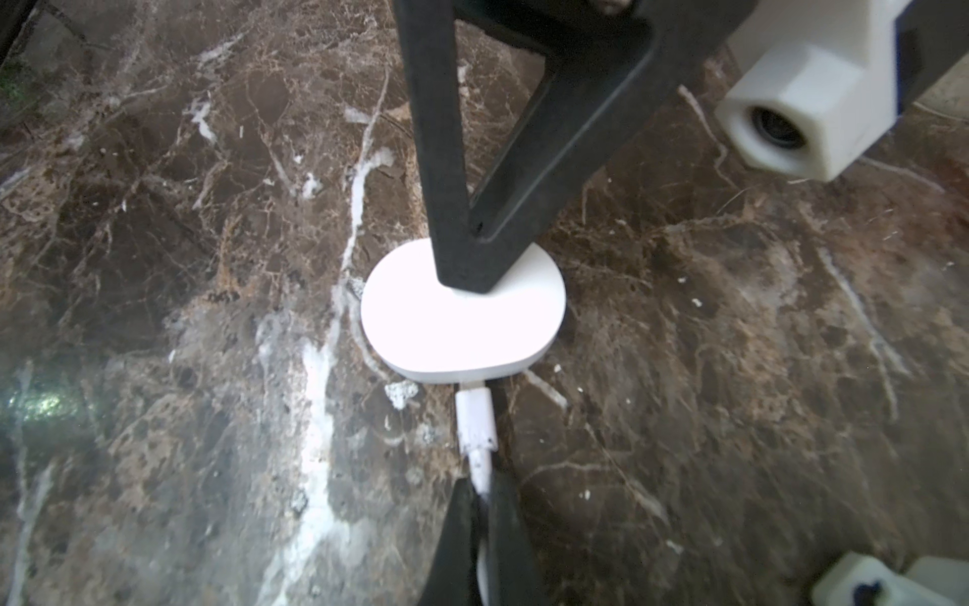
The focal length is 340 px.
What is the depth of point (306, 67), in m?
0.17
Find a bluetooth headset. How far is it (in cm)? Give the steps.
Location: (461, 325)
Endpoints: (361, 307), (563, 318)
Size in pixels = sqrt((563 - 361)**2 + (318 - 307)**2) = 202 px
True size ~ 5.8 cm
Depth = focal length * true size / size in pixels = 340 * 5.8 / 202 = 9.8 cm
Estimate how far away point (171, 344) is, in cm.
11.8
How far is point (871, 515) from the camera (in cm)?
9.9
